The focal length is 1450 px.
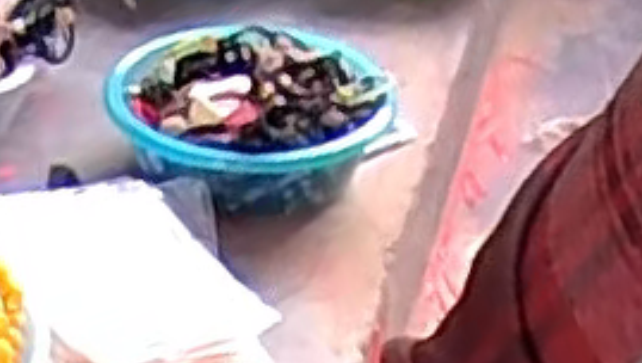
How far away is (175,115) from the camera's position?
44.61 inches

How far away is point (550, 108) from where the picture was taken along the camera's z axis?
177.4 cm

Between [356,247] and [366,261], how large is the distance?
0.019 metres

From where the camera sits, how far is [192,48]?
120.8cm

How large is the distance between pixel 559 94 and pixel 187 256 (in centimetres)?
89.9

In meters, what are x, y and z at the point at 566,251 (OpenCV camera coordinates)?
(0.047, 0.014, 0.285)

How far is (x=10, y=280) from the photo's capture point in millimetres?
898

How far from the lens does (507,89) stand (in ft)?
6.031

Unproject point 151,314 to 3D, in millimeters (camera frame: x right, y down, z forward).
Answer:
(-110, 86, 940)

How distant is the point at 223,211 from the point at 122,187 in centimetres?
8.7

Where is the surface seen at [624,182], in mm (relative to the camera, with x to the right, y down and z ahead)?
(56, 0, 275)

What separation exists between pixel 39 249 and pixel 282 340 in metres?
0.177

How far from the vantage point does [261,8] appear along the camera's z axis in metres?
1.530

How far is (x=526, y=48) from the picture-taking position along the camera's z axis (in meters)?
1.895

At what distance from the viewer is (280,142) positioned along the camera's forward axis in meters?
1.068

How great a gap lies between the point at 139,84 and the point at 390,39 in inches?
13.06

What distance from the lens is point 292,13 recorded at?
151.1 cm

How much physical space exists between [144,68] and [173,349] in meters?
0.330
